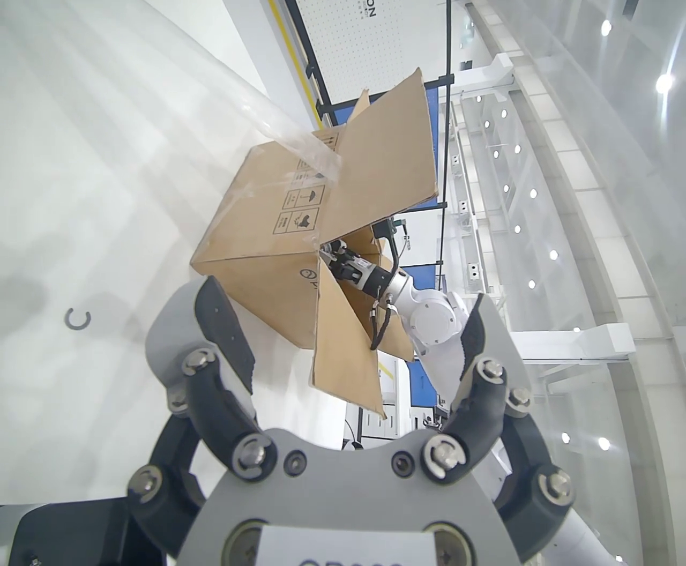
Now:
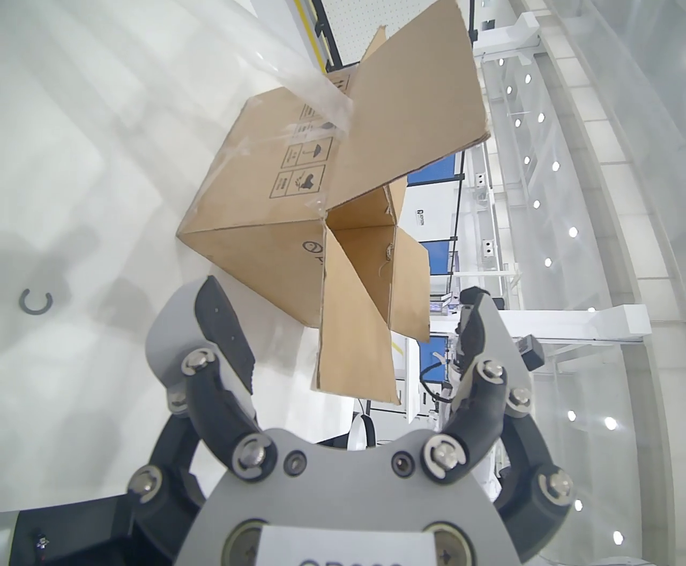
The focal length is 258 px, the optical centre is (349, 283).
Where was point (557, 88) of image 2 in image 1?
[531, 122]
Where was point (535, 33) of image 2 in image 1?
[509, 72]
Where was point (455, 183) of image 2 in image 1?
[439, 211]
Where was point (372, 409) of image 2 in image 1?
[363, 437]
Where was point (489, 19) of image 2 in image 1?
[467, 59]
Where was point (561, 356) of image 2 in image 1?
[551, 377]
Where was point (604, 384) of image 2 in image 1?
[594, 403]
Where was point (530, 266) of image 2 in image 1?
[515, 288]
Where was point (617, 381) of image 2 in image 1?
[607, 400]
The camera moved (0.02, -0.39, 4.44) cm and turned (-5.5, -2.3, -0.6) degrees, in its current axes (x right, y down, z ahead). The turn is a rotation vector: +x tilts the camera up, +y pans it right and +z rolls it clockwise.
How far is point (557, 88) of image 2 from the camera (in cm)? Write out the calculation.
Same point in image 1: (531, 122)
Lens distortion: too large to triangulate
Estimated depth ~ 529.5 cm
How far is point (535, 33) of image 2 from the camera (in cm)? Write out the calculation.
Same point in image 1: (509, 72)
Lens distortion: too large to triangulate
Estimated depth ~ 493.3 cm
